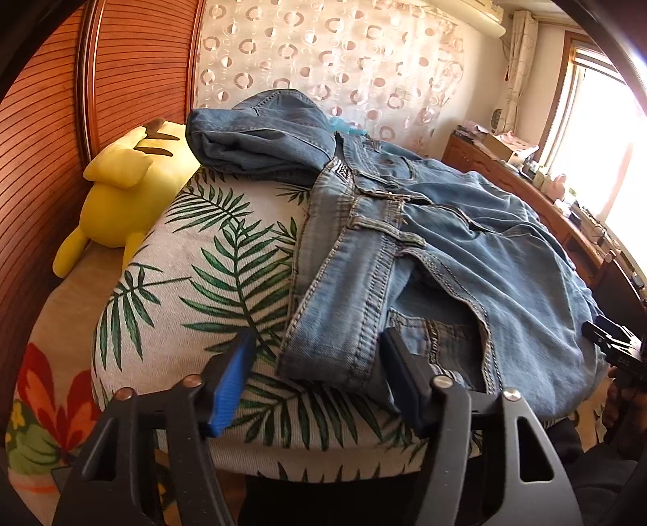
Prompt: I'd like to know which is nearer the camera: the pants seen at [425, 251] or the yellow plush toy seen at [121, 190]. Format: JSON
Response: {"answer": "pants"}

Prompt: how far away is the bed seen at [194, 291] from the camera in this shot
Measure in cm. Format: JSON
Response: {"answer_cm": 13.4}

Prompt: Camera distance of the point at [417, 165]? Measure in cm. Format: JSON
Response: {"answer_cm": 36.6}

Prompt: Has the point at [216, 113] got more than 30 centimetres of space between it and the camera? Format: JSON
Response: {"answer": false}

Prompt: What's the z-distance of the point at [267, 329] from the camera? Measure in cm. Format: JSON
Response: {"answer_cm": 12.8}

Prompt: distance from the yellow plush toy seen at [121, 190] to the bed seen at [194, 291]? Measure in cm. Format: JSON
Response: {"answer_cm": 36.9}

